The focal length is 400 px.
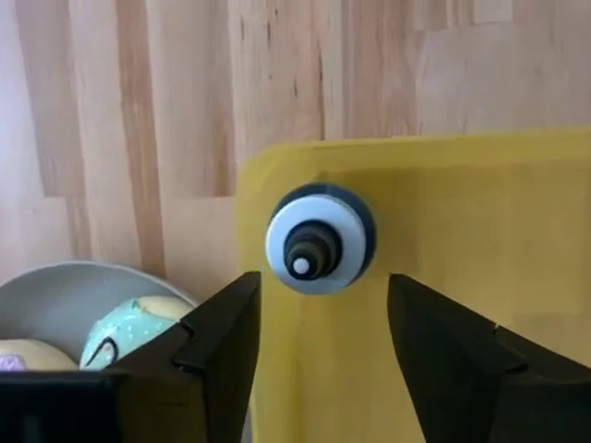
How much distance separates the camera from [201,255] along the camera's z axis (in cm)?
21.2

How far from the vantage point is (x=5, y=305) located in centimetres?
21.5

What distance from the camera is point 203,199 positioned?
0.687 ft

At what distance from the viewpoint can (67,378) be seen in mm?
35

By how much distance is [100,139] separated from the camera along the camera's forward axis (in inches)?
8.52

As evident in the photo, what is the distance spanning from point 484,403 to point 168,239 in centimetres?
18.1

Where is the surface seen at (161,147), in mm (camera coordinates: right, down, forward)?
(-71, -39, 211)

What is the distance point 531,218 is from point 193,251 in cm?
16.7

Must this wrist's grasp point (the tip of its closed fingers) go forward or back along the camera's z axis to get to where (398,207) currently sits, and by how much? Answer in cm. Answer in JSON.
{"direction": "forward", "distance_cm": 8.5}

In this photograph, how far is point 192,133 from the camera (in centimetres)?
20.8

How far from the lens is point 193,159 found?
0.209m

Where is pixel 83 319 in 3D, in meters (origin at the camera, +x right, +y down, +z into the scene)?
(-0.116, 0.053, 0.216)

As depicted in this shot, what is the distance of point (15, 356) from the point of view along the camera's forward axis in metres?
0.206

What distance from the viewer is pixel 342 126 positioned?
19.6 cm

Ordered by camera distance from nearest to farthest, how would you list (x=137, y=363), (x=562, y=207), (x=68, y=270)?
(x=137, y=363) → (x=562, y=207) → (x=68, y=270)

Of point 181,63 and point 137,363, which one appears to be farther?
point 181,63

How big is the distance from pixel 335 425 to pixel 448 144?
0.154 meters

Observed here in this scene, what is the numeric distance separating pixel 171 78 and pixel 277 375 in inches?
6.51

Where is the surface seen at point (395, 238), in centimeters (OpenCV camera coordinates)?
(4.9, 0.8, 19.5)

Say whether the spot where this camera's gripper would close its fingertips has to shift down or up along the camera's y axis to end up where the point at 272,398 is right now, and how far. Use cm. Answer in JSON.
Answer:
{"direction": "down", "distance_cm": 7.2}

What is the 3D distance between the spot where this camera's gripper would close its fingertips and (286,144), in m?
0.109

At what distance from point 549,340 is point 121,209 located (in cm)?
22.7

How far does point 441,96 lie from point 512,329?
11.6 cm

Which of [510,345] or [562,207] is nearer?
[510,345]

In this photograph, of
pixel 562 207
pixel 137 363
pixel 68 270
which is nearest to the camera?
pixel 137 363

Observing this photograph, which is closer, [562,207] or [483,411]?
[483,411]

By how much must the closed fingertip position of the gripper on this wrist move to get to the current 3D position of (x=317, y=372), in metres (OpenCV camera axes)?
(0.001, 0.058, 0.098)
